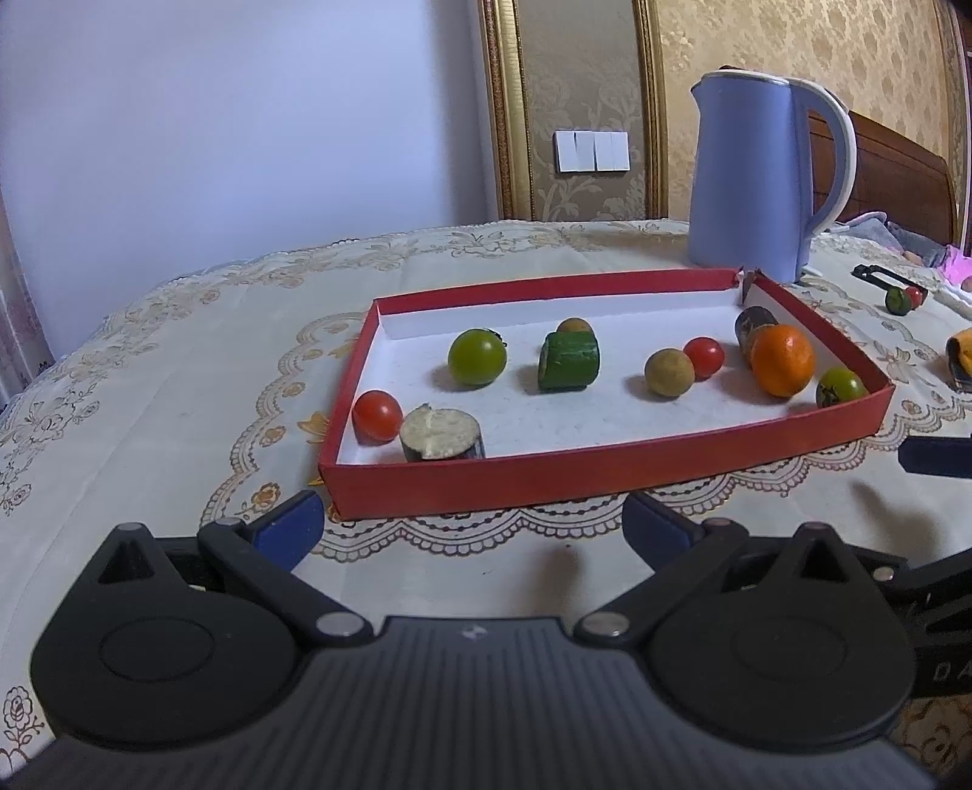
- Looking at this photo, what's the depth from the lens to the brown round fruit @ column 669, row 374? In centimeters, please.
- roughly 23.9 cm
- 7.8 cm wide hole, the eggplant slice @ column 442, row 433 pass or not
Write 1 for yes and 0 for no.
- 1
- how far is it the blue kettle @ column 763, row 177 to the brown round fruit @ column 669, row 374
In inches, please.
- roughly 11.9 in
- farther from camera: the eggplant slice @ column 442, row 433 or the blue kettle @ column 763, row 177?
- the blue kettle
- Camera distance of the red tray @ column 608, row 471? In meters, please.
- roughly 0.181 m
